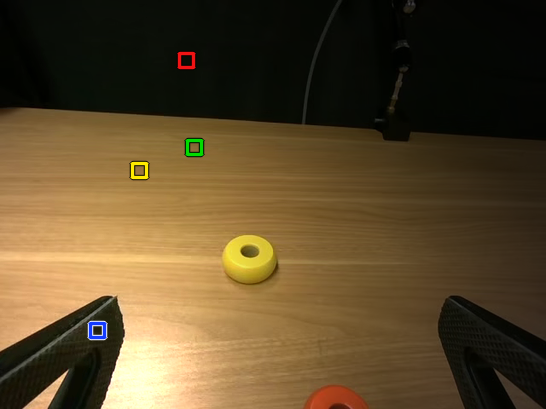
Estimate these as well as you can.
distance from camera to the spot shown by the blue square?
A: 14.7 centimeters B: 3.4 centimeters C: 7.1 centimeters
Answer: C
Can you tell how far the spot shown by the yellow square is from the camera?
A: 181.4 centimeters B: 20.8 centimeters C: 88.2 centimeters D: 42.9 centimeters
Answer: D
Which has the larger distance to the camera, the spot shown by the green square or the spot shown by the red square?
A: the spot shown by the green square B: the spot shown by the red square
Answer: B
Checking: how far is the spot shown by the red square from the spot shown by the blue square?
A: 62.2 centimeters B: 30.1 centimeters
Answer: A
